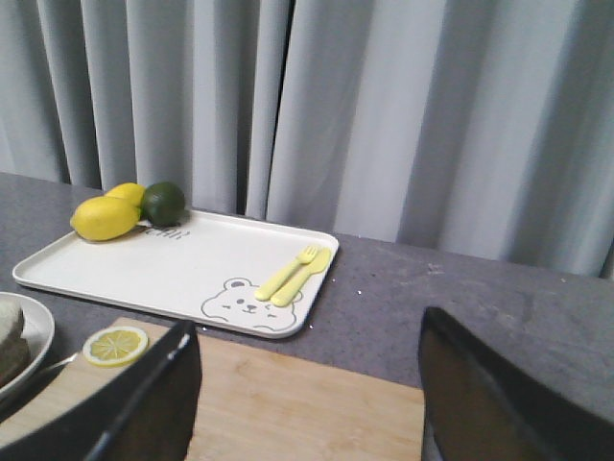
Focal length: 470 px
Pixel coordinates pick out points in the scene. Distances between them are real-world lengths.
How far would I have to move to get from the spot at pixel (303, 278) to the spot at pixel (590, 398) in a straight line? 34.0 cm
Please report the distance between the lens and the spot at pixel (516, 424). 6.7 cm
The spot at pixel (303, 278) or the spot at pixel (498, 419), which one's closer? the spot at pixel (498, 419)
